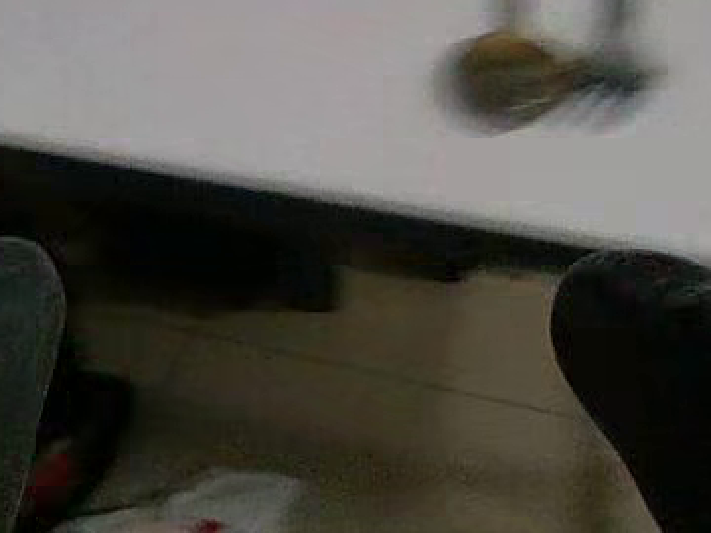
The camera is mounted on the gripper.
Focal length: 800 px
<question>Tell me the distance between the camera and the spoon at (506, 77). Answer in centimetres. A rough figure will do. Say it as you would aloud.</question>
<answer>twenty-seven centimetres</answer>
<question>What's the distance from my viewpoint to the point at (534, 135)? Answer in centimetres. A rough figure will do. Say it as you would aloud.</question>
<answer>twenty-five centimetres</answer>
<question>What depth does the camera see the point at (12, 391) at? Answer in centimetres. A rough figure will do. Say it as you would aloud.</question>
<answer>eight centimetres</answer>
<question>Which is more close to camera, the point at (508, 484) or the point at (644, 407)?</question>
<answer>the point at (644, 407)</answer>
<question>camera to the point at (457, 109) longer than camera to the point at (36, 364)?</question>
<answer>yes</answer>
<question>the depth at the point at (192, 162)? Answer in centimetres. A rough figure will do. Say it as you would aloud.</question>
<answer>twenty-three centimetres</answer>
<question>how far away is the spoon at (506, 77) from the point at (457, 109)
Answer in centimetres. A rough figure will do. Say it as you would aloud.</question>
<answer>two centimetres</answer>
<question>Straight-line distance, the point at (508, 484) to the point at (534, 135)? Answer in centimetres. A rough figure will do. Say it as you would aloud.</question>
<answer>seventy-one centimetres</answer>
